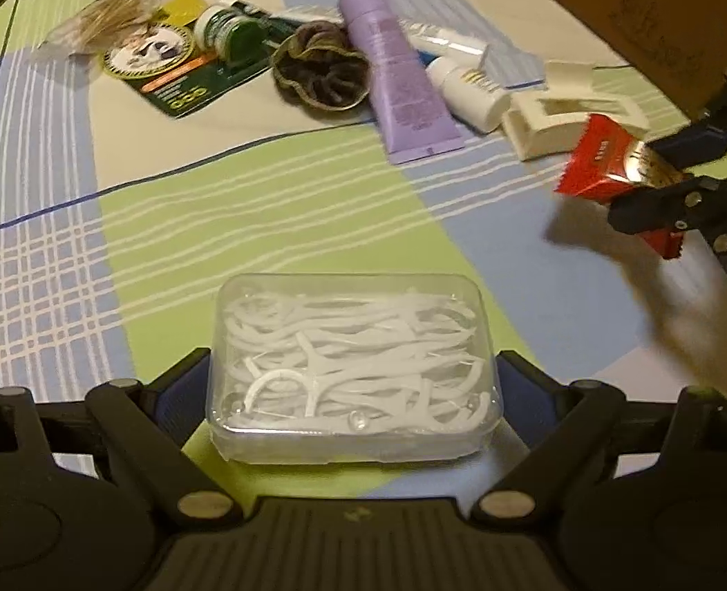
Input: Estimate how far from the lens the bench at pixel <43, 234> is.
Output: That's 204 millimetres.
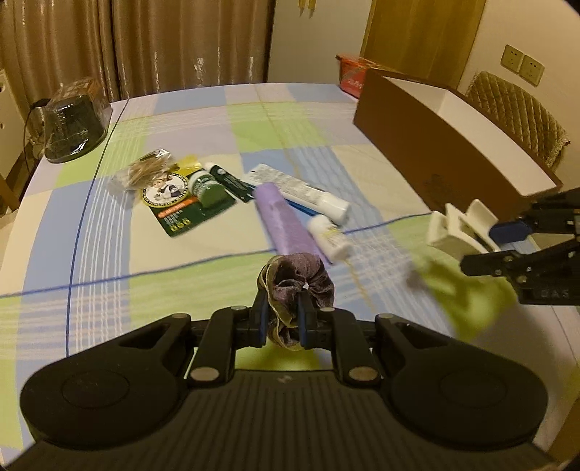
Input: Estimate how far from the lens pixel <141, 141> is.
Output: That's 360 millimetres.
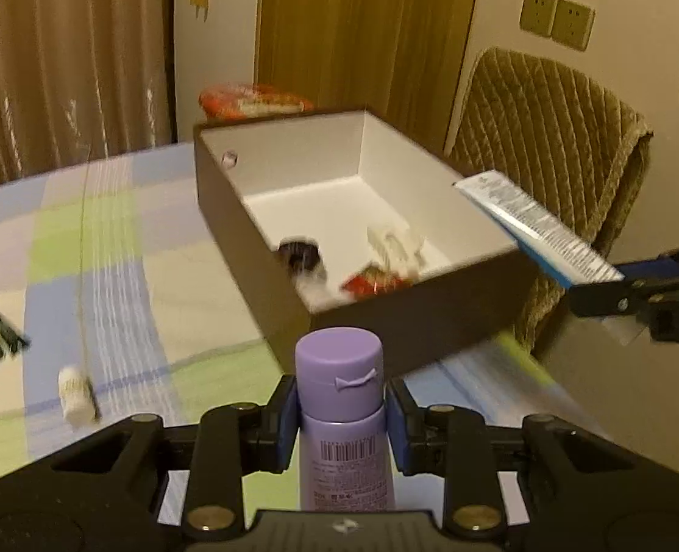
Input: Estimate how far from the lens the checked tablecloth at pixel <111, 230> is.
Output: That's 507 millimetres.
